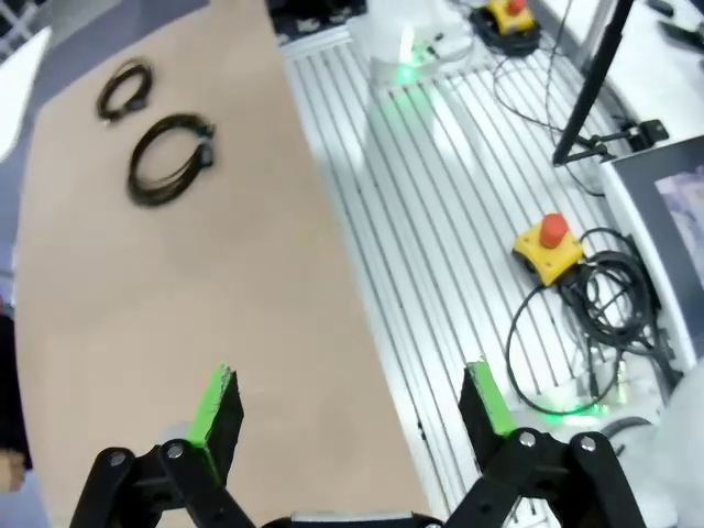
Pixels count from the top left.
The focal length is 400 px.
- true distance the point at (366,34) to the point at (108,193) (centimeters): 58.5
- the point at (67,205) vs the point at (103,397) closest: point at (103,397)
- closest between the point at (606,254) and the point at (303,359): point at (303,359)
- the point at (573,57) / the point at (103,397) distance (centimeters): 105.7
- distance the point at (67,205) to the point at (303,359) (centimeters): 51.2
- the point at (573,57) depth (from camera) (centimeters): 67.0
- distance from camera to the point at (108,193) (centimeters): 56.0
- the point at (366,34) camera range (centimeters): 72.4
